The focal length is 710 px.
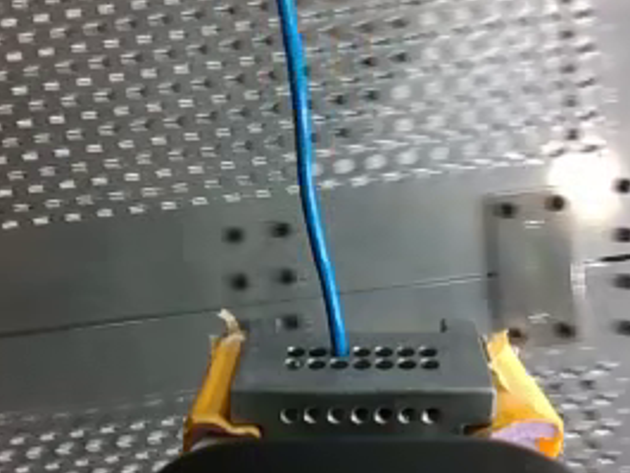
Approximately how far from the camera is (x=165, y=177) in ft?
1.48

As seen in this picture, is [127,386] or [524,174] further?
[127,386]

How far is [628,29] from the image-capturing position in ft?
1.39

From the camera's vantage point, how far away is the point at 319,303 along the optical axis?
453 mm

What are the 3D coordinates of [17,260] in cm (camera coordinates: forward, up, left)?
(46.1, -1.5, 18.7)

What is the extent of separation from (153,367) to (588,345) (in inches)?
10.98

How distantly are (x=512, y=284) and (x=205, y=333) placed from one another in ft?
0.65

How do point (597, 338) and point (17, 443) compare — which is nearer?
point (597, 338)

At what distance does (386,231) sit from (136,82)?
0.582 feet

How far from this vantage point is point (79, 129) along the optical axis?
450mm

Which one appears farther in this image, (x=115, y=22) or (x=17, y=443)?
(x=17, y=443)

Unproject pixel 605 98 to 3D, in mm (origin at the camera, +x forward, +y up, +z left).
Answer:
(430, 83, -175)

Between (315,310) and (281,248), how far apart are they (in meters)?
0.04

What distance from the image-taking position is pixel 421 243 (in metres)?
0.45

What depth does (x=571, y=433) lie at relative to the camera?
455mm

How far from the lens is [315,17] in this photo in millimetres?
435

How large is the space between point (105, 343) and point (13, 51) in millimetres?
187

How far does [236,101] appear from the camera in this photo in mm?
442

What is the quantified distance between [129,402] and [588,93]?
0.35 metres

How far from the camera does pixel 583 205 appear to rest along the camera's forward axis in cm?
43.8

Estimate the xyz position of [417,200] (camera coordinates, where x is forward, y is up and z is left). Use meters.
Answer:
(0.443, 0.022, -0.064)
